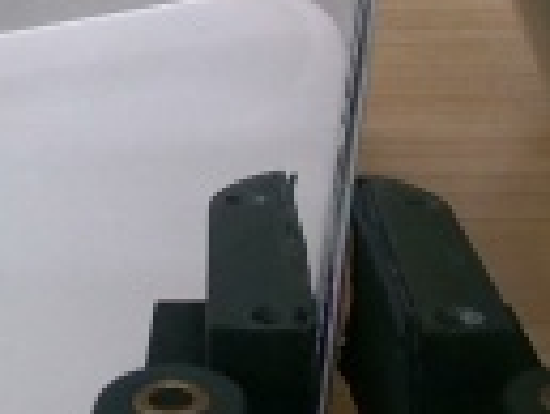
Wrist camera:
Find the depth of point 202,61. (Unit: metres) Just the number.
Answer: 0.161
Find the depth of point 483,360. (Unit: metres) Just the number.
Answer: 0.073
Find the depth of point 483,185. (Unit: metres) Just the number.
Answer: 0.160
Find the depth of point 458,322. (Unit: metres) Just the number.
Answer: 0.075
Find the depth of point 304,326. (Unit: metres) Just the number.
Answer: 0.076
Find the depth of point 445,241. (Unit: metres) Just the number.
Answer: 0.087
